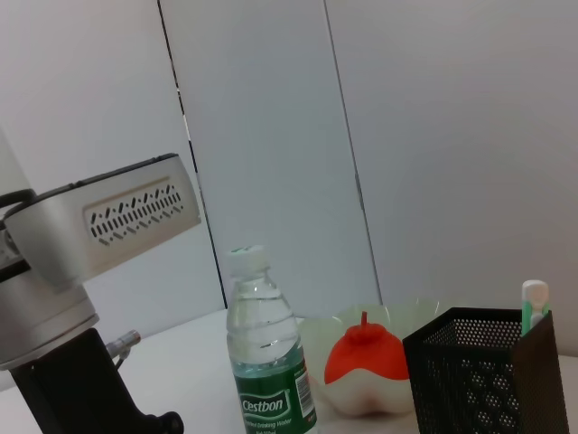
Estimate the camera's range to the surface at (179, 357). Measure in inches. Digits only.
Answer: 31.1
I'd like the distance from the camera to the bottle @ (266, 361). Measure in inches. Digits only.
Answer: 16.7
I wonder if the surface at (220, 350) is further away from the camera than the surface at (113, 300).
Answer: No.
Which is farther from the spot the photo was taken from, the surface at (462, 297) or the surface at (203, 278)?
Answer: surface at (203, 278)
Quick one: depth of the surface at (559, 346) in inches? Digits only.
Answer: 21.5
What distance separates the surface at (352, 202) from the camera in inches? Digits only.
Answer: 28.1
